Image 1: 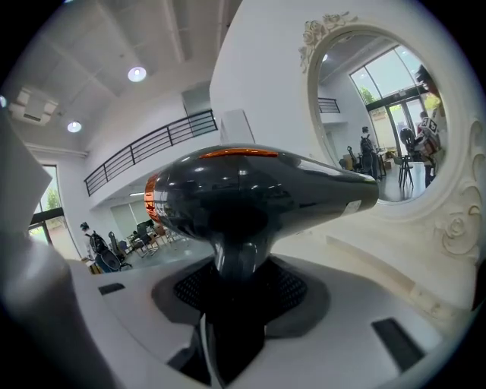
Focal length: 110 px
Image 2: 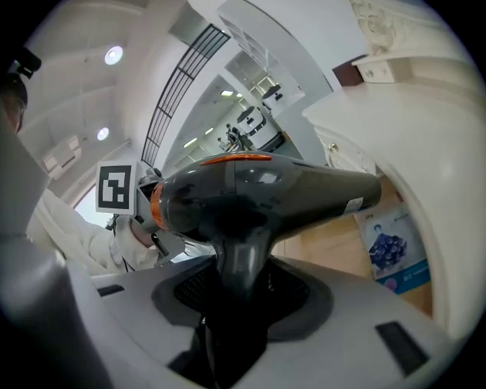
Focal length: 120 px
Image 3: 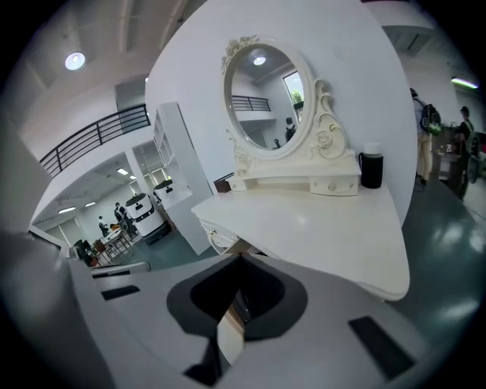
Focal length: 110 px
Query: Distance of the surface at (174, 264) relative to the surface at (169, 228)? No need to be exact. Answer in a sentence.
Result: Measured in 3D, the distance from the surface at (169, 228) to the surface at (174, 264) is 123 cm.
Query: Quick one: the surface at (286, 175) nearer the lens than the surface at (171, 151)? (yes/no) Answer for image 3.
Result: Yes.
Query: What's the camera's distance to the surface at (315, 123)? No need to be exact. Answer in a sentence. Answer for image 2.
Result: From where the picture was taken, the surface at (315, 123) is about 32 cm away.
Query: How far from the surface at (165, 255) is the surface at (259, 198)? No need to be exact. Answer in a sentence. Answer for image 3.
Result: distance from the surface at (259, 198) to the surface at (165, 255) is roughly 196 cm
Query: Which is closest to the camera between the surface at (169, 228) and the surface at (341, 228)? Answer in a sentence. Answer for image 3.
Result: Comparing how far the surface at (169, 228) and the surface at (341, 228) are from the camera, the nearer is the surface at (341, 228).
